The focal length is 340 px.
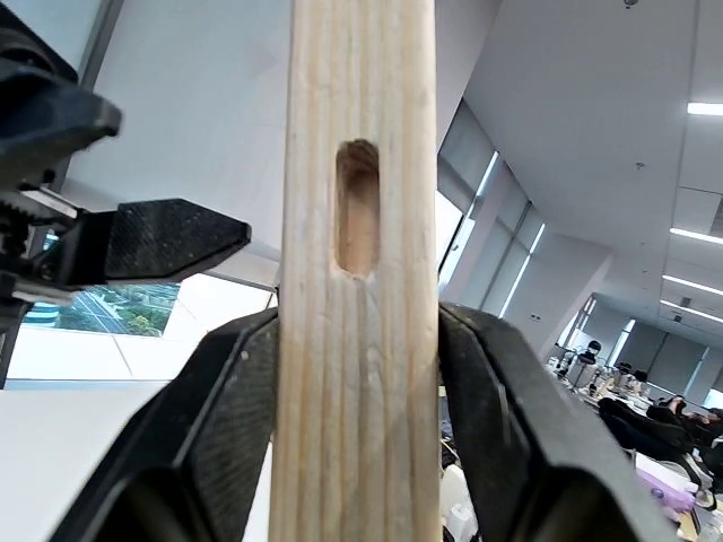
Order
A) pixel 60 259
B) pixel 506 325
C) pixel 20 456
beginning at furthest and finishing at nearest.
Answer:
pixel 20 456
pixel 60 259
pixel 506 325

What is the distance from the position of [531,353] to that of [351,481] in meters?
0.049

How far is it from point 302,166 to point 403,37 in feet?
0.147

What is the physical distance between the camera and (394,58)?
9.2 centimetres

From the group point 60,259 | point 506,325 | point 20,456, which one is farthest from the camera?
point 20,456

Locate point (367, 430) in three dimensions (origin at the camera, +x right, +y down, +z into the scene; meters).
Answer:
(0.001, 0.033, 0.080)

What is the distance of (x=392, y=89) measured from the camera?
0.091 meters

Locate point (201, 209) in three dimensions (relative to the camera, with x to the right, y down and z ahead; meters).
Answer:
(-0.067, -0.034, 0.145)

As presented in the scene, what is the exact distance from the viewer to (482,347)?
6.8 cm

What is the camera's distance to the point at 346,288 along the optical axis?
8.4cm

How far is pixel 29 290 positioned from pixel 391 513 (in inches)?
6.28

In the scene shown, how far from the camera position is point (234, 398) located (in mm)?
65

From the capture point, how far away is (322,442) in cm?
8.1

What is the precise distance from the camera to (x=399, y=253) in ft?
0.276

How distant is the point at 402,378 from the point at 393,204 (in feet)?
0.140

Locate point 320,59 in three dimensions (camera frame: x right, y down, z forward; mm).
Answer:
(-11, -63, 93)

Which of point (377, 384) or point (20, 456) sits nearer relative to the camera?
point (377, 384)

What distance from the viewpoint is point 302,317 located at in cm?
8.4

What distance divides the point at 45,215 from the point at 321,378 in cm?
14.2

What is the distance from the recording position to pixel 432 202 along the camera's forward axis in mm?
87

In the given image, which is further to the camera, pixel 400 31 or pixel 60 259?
pixel 60 259

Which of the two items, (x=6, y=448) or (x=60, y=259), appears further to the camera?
(x=6, y=448)

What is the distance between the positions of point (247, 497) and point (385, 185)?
3.05 inches
